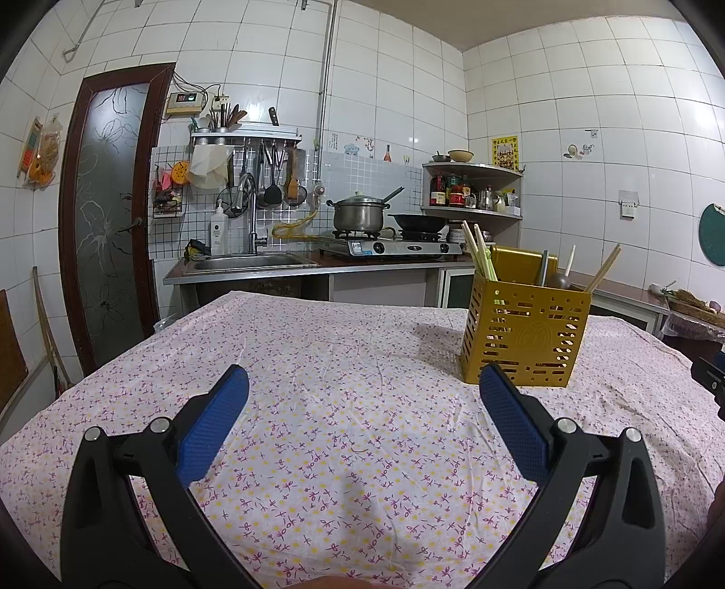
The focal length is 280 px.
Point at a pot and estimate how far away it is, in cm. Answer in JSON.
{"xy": [356, 213], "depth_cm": 126.9}
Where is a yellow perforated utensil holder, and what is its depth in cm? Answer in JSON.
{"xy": [524, 328], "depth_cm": 29.1}
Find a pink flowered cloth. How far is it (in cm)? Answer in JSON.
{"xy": [361, 461], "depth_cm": 19.6}
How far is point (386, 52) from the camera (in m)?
1.510
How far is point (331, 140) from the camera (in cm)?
150.1
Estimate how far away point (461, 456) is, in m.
0.200
